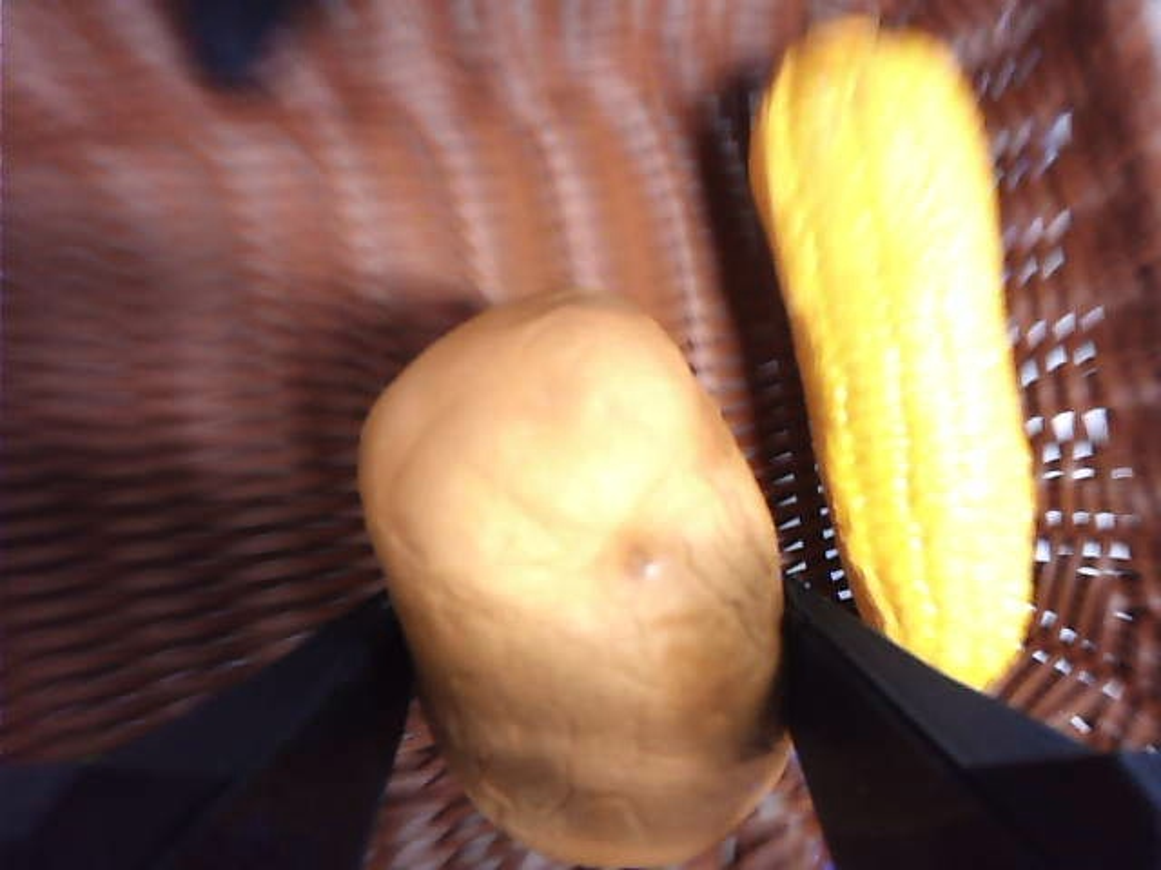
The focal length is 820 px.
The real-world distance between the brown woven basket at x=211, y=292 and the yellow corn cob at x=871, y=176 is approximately 13.4 cm.
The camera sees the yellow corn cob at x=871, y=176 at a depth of 15.9 cm.
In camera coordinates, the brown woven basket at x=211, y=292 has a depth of 17.0 cm.
